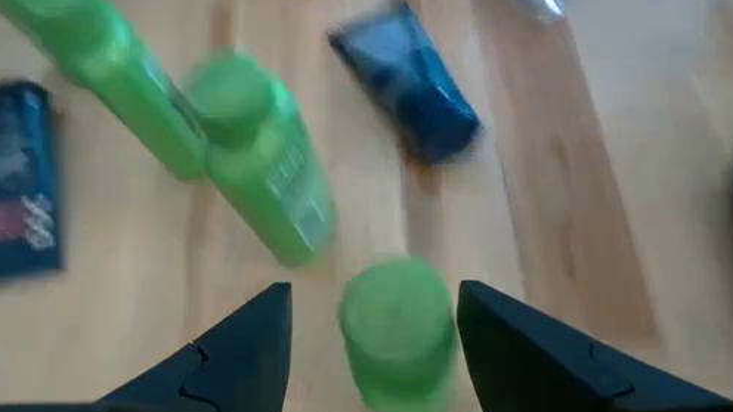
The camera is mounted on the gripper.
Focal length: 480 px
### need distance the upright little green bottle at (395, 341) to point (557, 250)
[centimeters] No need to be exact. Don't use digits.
twelve centimetres

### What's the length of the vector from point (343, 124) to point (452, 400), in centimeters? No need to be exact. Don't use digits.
thirteen centimetres

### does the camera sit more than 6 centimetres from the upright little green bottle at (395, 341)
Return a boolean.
true

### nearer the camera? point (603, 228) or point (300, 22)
point (603, 228)

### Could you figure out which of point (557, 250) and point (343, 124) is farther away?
point (343, 124)

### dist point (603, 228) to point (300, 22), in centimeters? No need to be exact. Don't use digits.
eighteen centimetres

